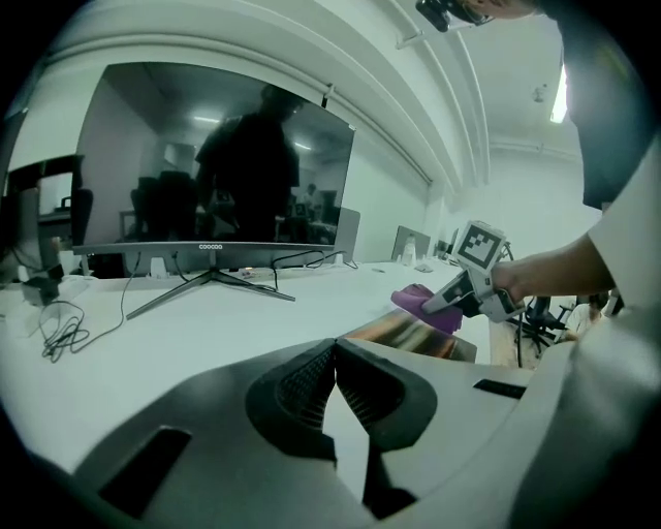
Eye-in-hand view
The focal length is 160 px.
- true distance point (274, 300) to the wide black monitor at pixel (212, 155): 309 mm
- point (274, 300) vs the wide black monitor at pixel (212, 155) closest: The wide black monitor at pixel (212, 155)
- camera-to-point (379, 224) distance: 1275 mm
- point (376, 307) or point (328, 240) in front: Point (376, 307)
- distance from camera to point (313, 130): 289 mm
- distance from camera to point (365, 167): 998 mm
